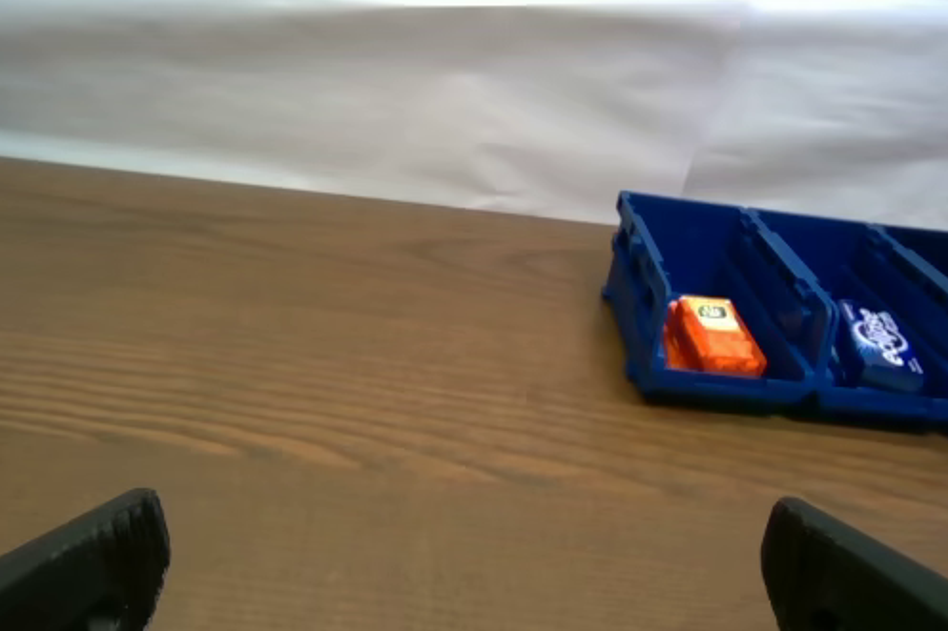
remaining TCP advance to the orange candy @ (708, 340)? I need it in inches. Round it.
Something like 10in.
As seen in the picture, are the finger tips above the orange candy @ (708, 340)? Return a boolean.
False.
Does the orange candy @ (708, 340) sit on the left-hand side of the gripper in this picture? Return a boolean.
false
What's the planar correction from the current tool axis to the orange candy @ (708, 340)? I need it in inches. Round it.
Shift 5in to the right and 4in down.
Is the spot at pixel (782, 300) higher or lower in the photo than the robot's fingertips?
In the photo, the spot at pixel (782, 300) appears higher than the robot's fingertips.
